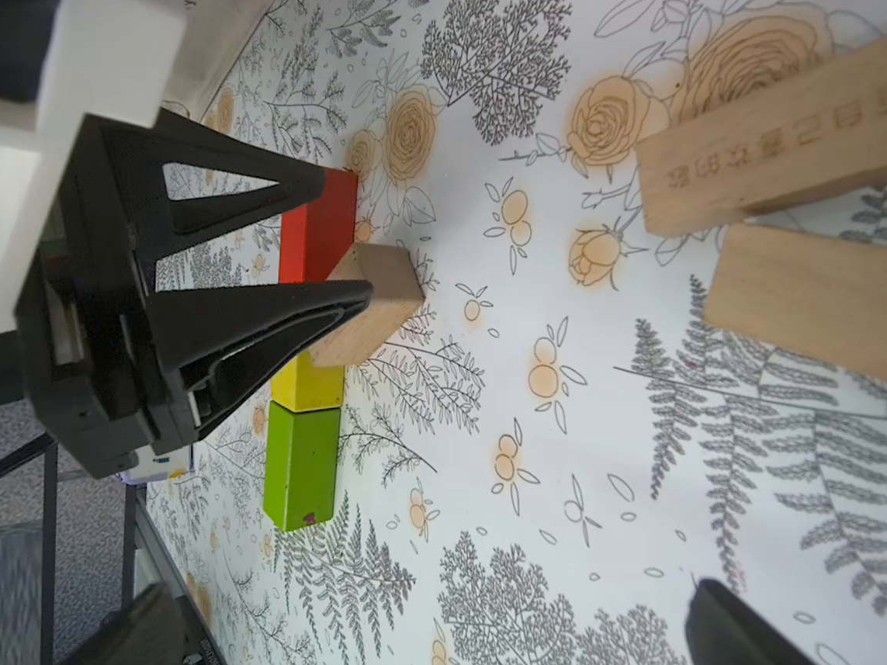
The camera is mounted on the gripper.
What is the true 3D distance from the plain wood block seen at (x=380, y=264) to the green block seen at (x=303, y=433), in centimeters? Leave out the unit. 10.4
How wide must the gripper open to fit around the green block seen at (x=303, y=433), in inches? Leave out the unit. 1.5
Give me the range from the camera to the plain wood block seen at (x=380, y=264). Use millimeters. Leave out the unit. 233
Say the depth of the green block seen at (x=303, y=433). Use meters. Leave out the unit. 0.280
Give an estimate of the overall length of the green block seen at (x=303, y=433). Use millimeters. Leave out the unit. 61
